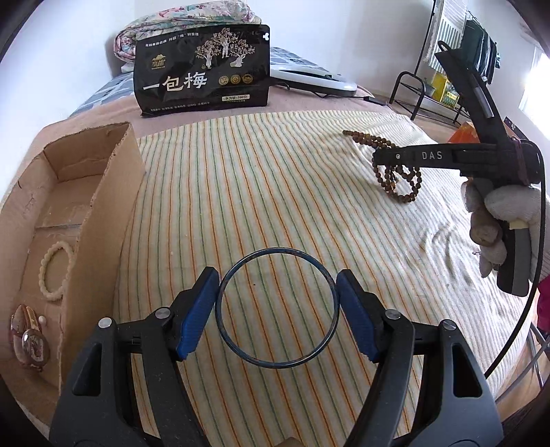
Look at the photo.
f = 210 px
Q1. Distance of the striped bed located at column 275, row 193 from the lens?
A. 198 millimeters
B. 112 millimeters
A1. A. 198 millimeters

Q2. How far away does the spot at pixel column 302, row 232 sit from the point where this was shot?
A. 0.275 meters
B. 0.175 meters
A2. B. 0.175 meters

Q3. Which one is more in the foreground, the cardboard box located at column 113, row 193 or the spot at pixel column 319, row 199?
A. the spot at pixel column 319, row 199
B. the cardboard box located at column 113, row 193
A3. B. the cardboard box located at column 113, row 193

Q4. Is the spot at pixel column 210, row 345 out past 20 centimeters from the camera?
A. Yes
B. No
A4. B. No

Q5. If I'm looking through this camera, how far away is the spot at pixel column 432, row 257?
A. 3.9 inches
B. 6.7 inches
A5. B. 6.7 inches

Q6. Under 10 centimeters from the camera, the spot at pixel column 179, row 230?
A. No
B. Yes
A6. A. No

